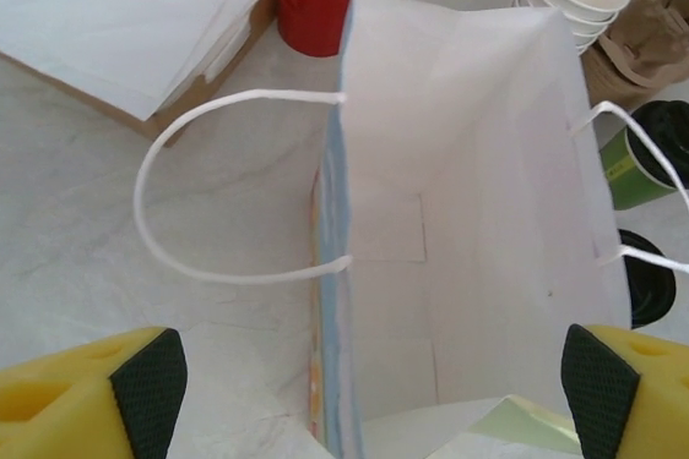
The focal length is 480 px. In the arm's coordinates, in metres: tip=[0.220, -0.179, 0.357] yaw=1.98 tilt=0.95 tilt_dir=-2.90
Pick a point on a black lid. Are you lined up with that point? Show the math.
Black lid: pixel (683, 132)
Where the gripper would land if lowered straight down: (280, 401)
Offset right in the picture ~ 0.335 m
Offset up in the picture ~ 0.212 m
Picture right, in the arm's axes = (cos(yaw), sin(yaw)) = (cos(1.98), sin(1.98)) = (-0.398, 0.917)
Picture up, in the arm's axes = (-sin(yaw), cos(yaw)) = (-0.917, -0.398)
Move = offset right * picture right + offset up * picture up = 0.335 * (-0.398, 0.917) + 0.212 * (-0.917, -0.398) = (-0.328, 0.223) m
Target = tip + move = (0.220, -0.179) + (-0.328, 0.223) = (-0.108, 0.044) m
Length of the move = sqrt((-0.328)**2 + 0.223**2) = 0.397 m
Lined up (within 0.02 m)? 0.397 >= 0.02, so no
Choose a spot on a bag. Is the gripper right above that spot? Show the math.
Bag: pixel (462, 190)
Where the gripper would land if lowered straight down: (280, 401)
Offset right in the picture ~ 0.120 m
Offset up in the picture ~ 0.142 m
Picture right, in the arm's axes = (cos(yaw), sin(yaw)) = (cos(1.98), sin(1.98)) = (-0.398, 0.917)
Picture up, in the arm's axes = (-sin(yaw), cos(yaw)) = (-0.917, -0.398)
Move = offset right * picture right + offset up * picture up = 0.120 * (-0.398, 0.917) + 0.142 * (-0.917, -0.398) = (-0.178, 0.054) m
Target = tip + move = (0.220, -0.179) + (-0.178, 0.054) = (0.042, -0.125) m
Length of the move = sqrt((-0.178)**2 + 0.054**2) = 0.186 m
Lined up (within 0.02 m)? 0.186 >= 0.02, so no
